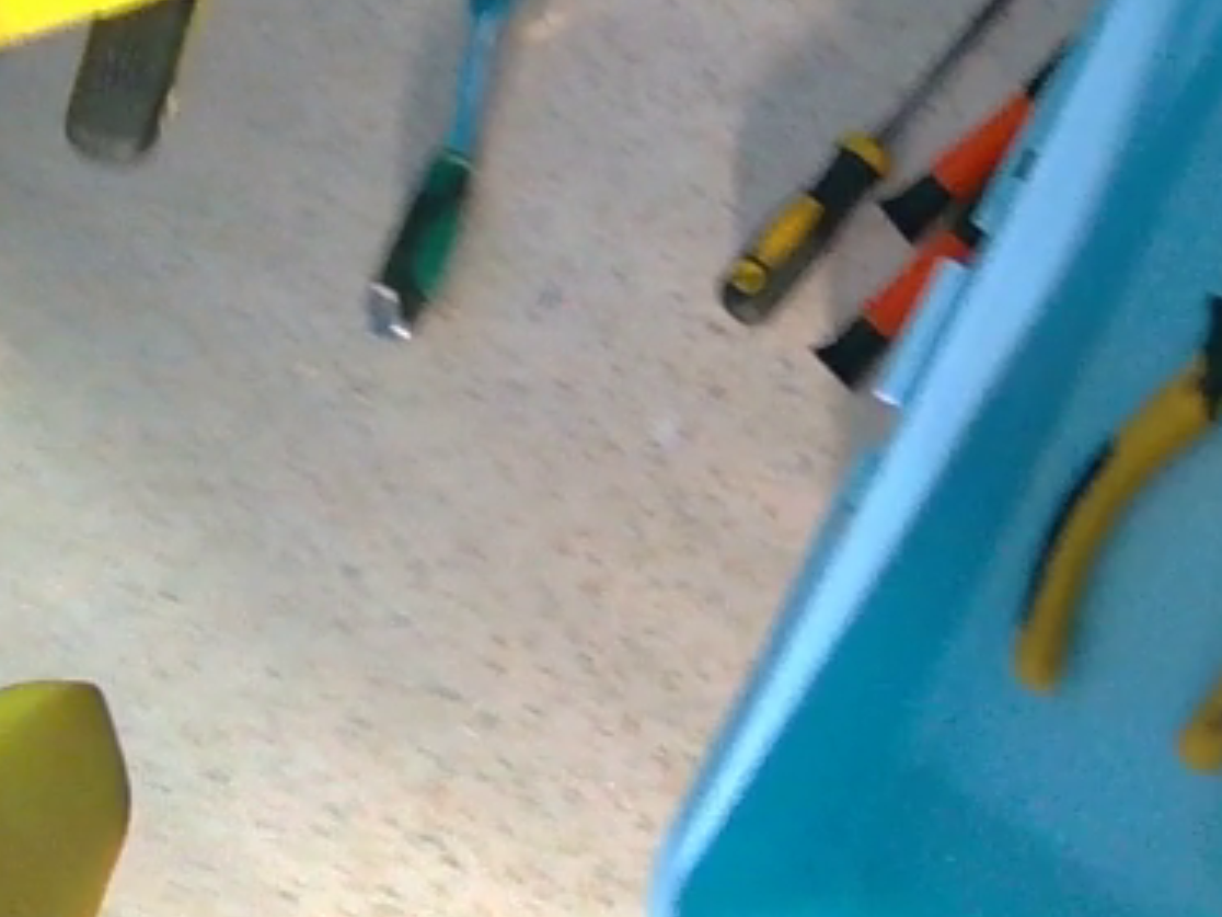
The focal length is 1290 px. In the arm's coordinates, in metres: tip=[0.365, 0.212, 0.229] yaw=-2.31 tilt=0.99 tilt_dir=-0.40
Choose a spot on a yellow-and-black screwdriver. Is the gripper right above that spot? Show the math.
Yellow-and-black screwdriver: at (852, 159)
Spot straight below the gripper: (1209, 832)
Gap right in the picture ~ -0.064 m
Gap up in the picture ~ 0.171 m
Picture right, in the arm's axes = (cos(yaw), sin(yaw)) = (cos(-2.31), sin(-2.31)) = (-0.674, -0.739)
Picture up, in the arm's axes = (-sin(yaw), cos(yaw)) = (0.739, -0.674)
Move = gap right * picture right + gap up * picture up = -0.064 * (-0.674, -0.739) + 0.171 * (0.739, -0.674) = (0.170, -0.068) m
Goal = tip + move = (0.365, 0.212) + (0.170, -0.068) = (0.535, 0.144) m
Distance to move = sqrt(0.170**2 + (-0.068)**2) = 0.183 m
Lined up (within 0.02 m)? 0.183 >= 0.02, so no
